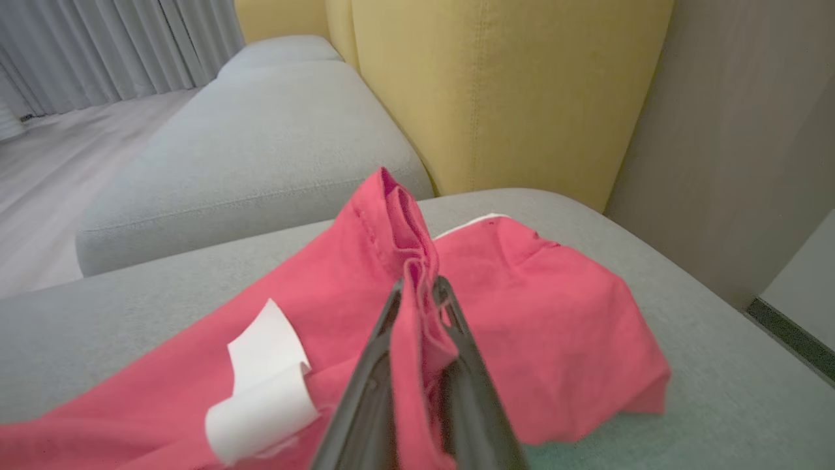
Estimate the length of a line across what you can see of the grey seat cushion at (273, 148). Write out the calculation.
Actual size ~ 49.5 cm
Edges: (108, 186), (391, 121)
Apparent size = sqrt((391 - 108)**2 + (186 - 121)**2) = 290 px
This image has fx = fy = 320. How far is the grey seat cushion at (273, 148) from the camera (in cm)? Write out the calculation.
Distance = focal length * actual size / apparent size = 320 * 49.5 / 290 = 54.6 cm
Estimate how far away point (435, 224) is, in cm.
32.7
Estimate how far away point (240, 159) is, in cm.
50.8
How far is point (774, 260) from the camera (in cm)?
41.0
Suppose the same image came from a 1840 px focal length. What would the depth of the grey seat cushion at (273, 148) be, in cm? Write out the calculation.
Distance = focal length * actual size / apparent size = 1840 * 49.5 / 290 = 314.1 cm
